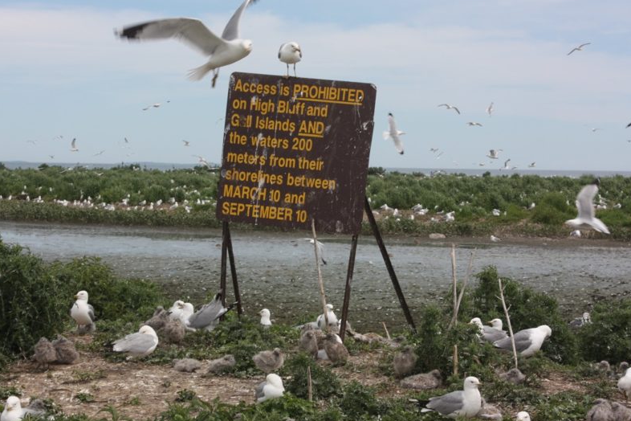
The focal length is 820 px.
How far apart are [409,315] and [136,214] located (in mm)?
23993

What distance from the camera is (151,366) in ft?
34.7

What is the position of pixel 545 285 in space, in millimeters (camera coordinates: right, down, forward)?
(5995, 1956, 21397)

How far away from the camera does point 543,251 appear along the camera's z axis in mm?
28976

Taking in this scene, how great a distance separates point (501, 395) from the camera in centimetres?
902

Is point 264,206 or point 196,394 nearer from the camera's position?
point 196,394

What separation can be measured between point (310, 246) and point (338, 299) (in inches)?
388

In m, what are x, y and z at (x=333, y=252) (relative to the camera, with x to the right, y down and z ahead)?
(0.61, 1.42, 27.76)

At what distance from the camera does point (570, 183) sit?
151ft

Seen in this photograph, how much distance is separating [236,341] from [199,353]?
2.66 feet

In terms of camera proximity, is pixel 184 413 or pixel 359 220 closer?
pixel 184 413

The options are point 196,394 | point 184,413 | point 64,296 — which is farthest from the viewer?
point 64,296

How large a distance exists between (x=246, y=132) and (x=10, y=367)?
4646 millimetres

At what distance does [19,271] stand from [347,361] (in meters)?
4.36

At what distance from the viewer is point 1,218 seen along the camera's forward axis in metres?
36.4

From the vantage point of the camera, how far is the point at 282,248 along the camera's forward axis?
2810cm

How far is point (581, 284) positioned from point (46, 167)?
42.1 metres

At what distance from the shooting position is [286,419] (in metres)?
7.38

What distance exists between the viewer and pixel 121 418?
7.96 m

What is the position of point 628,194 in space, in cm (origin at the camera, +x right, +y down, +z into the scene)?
(1521, -80, 3986)

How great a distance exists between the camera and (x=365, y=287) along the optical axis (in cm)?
2039

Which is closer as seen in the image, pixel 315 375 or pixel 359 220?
pixel 315 375

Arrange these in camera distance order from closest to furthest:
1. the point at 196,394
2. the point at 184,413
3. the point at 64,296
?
the point at 184,413 < the point at 196,394 < the point at 64,296
